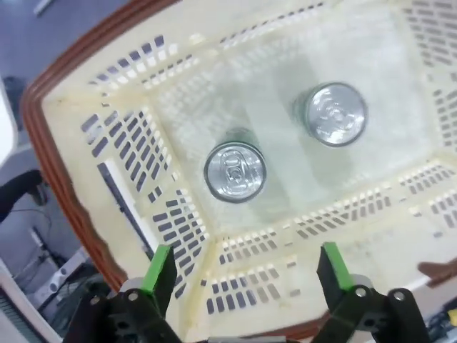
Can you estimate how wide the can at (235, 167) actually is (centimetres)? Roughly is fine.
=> ~5 cm
